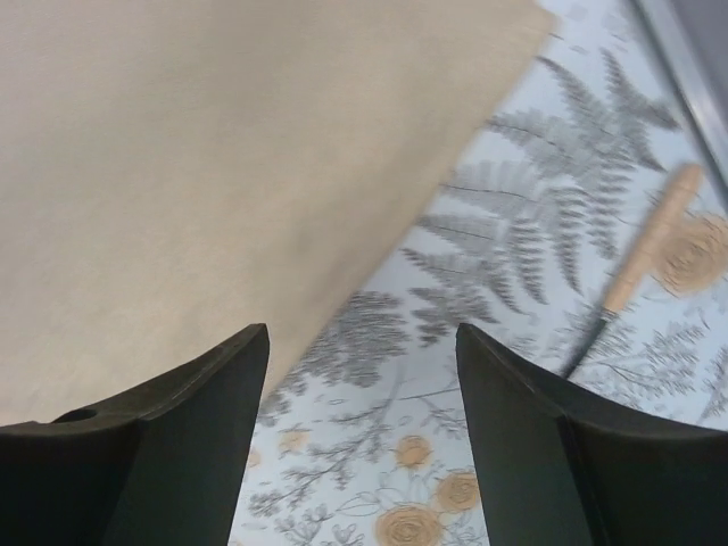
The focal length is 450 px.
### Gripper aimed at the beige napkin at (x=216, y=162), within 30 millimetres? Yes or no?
no

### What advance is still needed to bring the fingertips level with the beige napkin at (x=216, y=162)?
approx. 93 millimetres

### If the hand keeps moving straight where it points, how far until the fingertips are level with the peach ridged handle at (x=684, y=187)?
approx. 84 millimetres

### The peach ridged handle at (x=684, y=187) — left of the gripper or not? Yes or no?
no

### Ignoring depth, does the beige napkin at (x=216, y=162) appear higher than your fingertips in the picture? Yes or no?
yes

